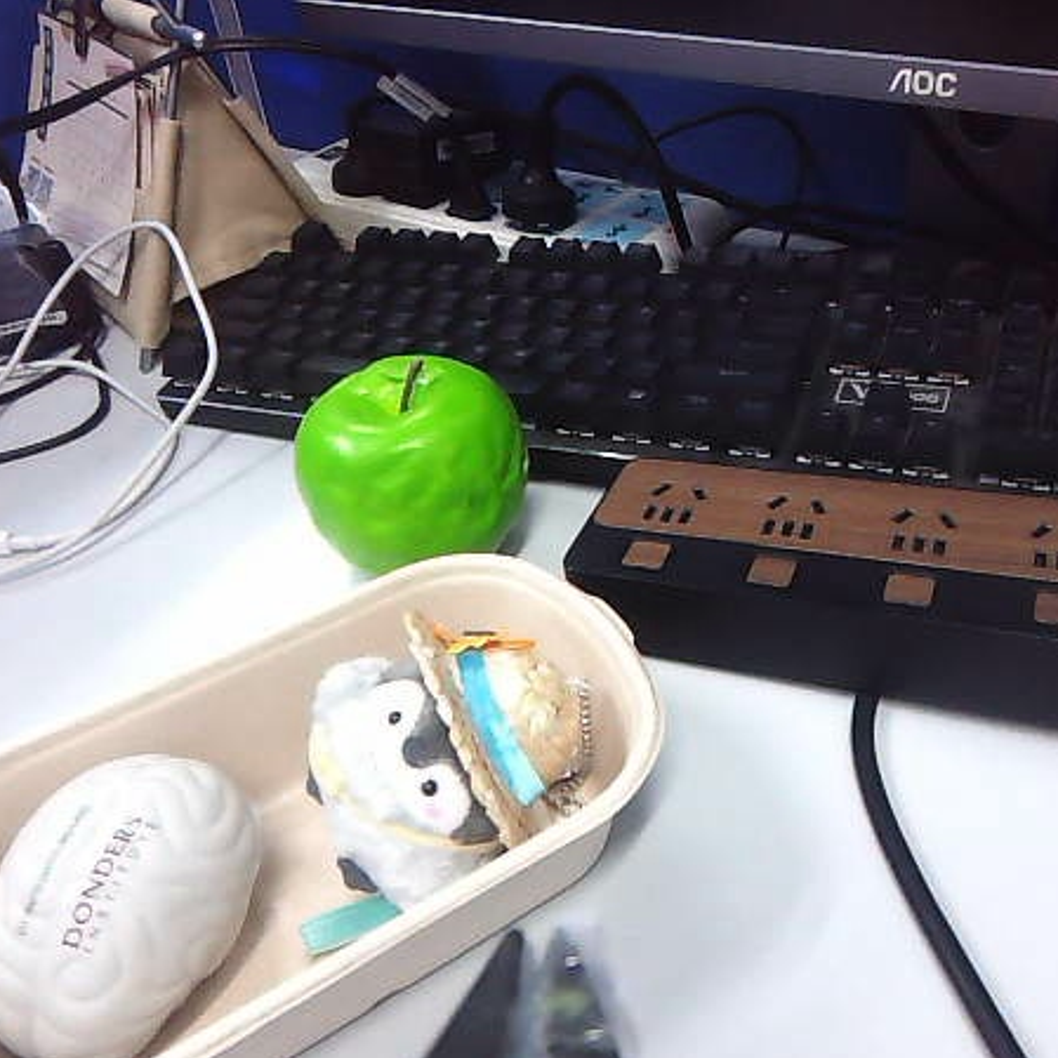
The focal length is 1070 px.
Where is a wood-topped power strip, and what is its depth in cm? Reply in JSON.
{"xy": [903, 573], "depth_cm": 33.0}
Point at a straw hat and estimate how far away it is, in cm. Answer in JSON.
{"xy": [514, 726], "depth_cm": 27.0}
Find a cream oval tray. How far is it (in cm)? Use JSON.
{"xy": [602, 776], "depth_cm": 28.1}
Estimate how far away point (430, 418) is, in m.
0.357
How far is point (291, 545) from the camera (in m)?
0.417
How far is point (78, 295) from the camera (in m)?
0.558
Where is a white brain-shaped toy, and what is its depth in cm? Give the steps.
Pixel: (116, 901)
Opposite edges: (22, 828), (198, 984)
Size in pixels = √((198 − 22)² + (984 − 828)²) = 235 px
Real size ≈ 5.6 cm
Distance from the camera = focal length × real size ÷ size in pixels = 1070 × 5.6 ÷ 235 = 25.5 cm
